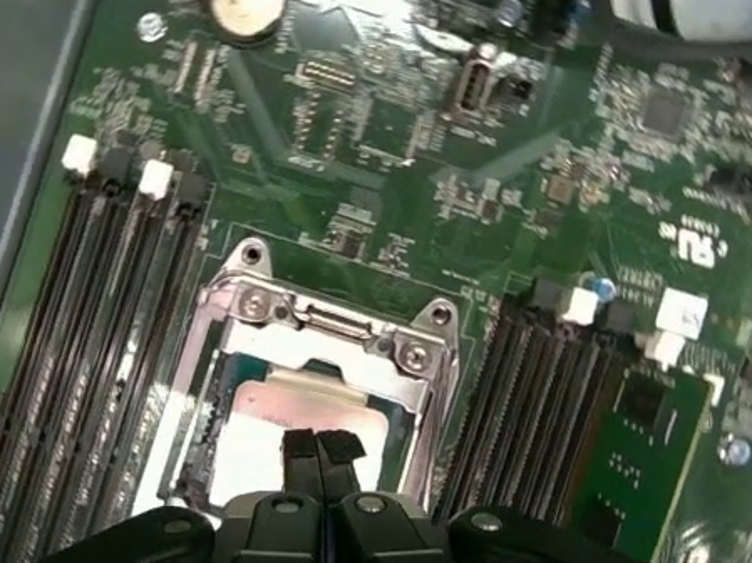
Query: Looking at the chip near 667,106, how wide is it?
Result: To grasp the chip near 667,106, the gripper must open about 1.2 cm.
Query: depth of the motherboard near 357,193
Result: From the viewpoint of this photo, the motherboard near 357,193 is 18.7 cm away.
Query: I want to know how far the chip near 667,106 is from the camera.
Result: The chip near 667,106 sits 18.9 cm from the camera.
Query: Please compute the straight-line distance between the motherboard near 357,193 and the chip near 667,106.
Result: The segment joining the motherboard near 357,193 and the chip near 667,106 has a length of 9.2 cm.
